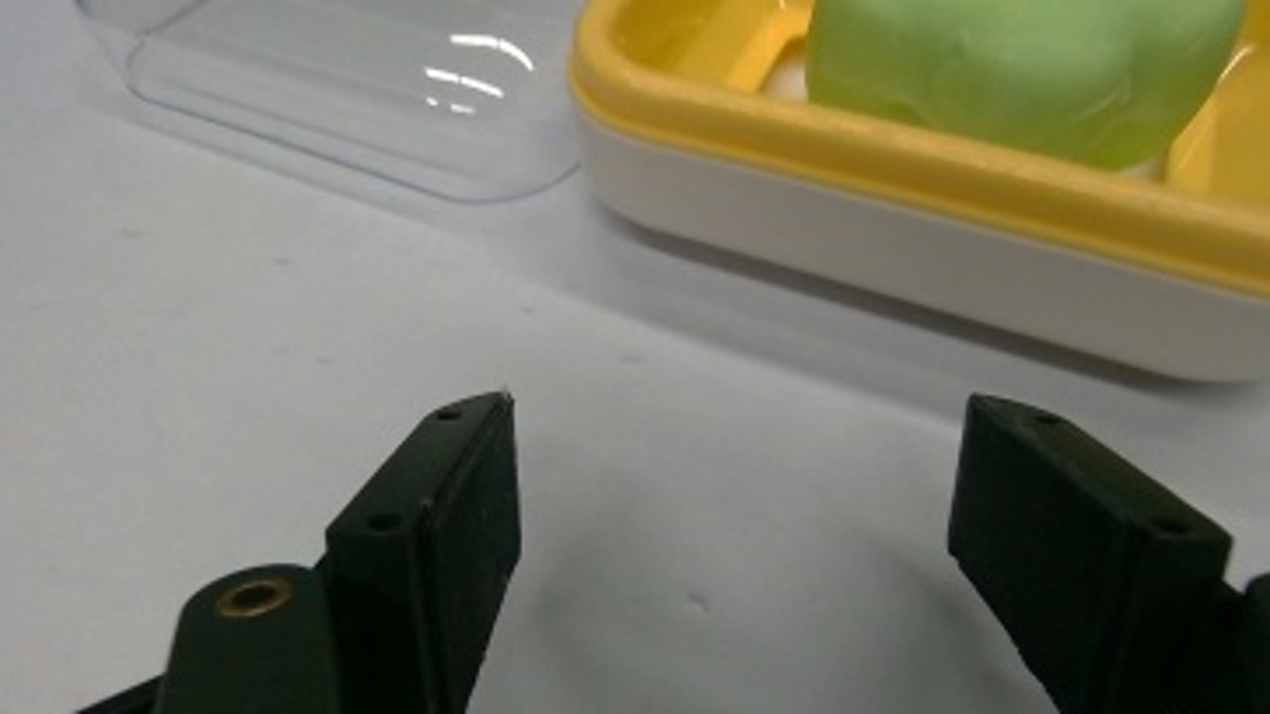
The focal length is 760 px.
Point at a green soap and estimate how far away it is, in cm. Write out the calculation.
Pixel: (1075, 78)
Edges: (809, 84), (1212, 84)
Size in pixels = 1212 − 809 = 403 px
Real size ≈ 6.1 cm
Distance from the camera = focal length × real size ÷ size in pixels = 760 × 6.1 ÷ 403 = 11.5 cm
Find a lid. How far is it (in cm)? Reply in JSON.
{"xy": [407, 89], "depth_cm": 17.9}
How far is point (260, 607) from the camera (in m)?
0.06
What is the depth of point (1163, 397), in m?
0.12
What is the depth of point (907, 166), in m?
0.11
